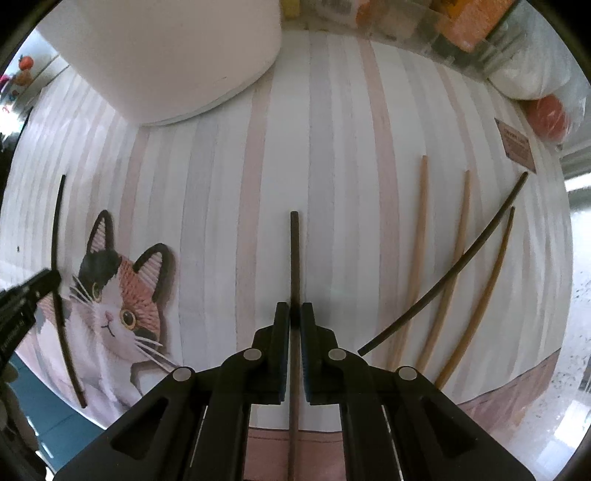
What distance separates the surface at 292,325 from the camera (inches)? The surface at 292,325 sits about 4.4 in away.
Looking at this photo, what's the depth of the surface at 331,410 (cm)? I'd say 11.0 cm.
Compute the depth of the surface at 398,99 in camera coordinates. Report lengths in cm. It's about 11.8 cm away.
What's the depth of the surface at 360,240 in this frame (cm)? Somewhere near 11.5 cm.
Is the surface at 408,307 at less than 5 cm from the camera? No
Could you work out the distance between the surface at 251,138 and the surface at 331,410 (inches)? That's roughly 6.4 in.
